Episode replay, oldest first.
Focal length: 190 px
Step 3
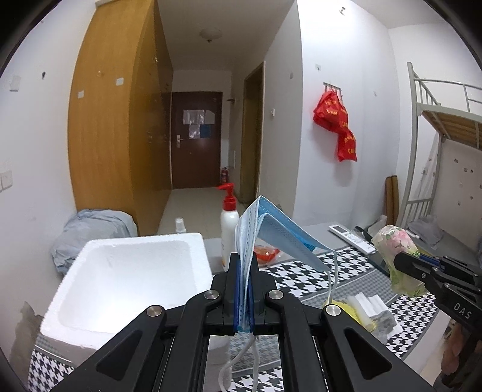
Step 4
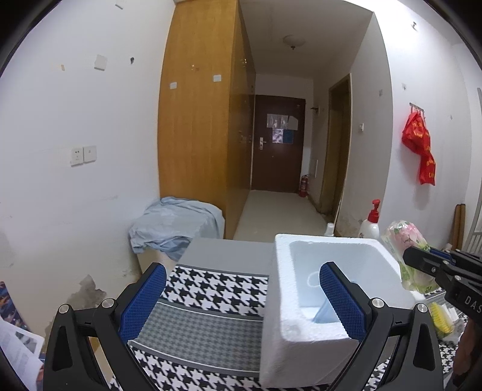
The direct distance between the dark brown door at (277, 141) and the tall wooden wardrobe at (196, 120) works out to 266.1 centimetres.
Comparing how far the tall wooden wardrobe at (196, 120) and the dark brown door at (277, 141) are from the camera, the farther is the dark brown door.
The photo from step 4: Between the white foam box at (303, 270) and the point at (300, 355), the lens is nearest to the point at (300, 355).
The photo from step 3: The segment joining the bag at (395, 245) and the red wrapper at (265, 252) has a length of 33.6 centimetres.
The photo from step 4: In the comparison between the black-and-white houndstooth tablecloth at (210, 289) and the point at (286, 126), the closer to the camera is the black-and-white houndstooth tablecloth at (210, 289).
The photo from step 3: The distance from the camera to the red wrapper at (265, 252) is 44.9 centimetres.
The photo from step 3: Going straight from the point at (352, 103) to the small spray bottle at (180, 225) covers 177.5 centimetres.
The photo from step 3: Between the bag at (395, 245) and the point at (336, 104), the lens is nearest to the bag at (395, 245).
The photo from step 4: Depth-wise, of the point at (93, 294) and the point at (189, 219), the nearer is the point at (93, 294).
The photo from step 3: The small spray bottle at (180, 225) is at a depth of 36.5 centimetres.
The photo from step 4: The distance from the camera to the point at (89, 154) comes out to 67.7 centimetres.
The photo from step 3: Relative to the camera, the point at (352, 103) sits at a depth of 127.8 centimetres.
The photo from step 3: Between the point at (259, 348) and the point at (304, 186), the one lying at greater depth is the point at (304, 186).
